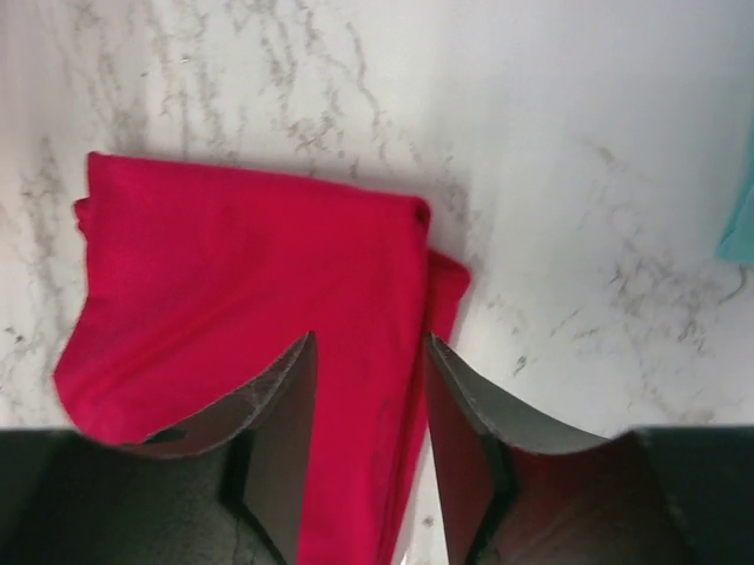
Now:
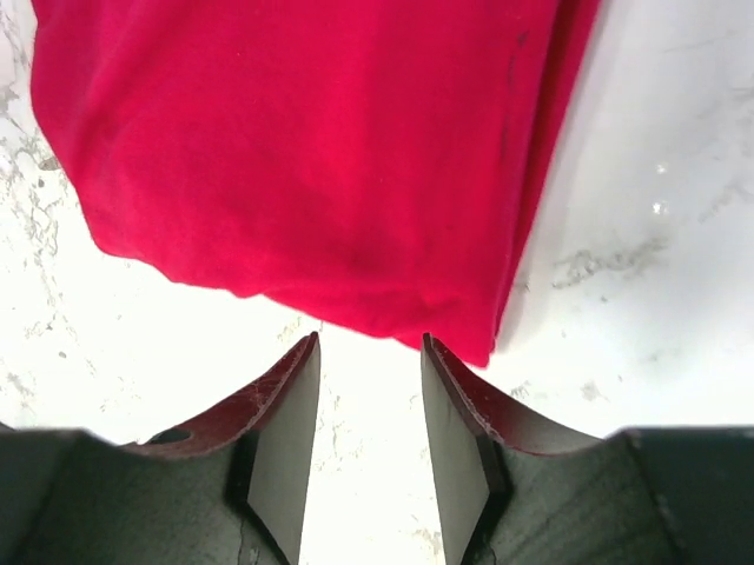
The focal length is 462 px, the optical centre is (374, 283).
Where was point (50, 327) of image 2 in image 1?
hidden
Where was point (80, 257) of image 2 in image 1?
hidden
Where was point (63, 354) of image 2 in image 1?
hidden
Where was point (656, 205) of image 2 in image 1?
hidden
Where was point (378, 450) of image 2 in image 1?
out of view
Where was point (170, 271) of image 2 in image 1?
hidden
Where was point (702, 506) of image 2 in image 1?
on the gripper
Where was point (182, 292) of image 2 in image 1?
hidden
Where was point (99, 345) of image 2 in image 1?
hidden
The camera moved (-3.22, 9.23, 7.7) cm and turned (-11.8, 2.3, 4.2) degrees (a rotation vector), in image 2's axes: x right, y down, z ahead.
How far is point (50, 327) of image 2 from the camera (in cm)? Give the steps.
Match in image 1: hidden, so can't triangulate
Depth by eye ~ 36.3 cm
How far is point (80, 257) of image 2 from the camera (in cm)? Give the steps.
Match in image 1: hidden, so can't triangulate
Depth by eye ~ 30.7 cm
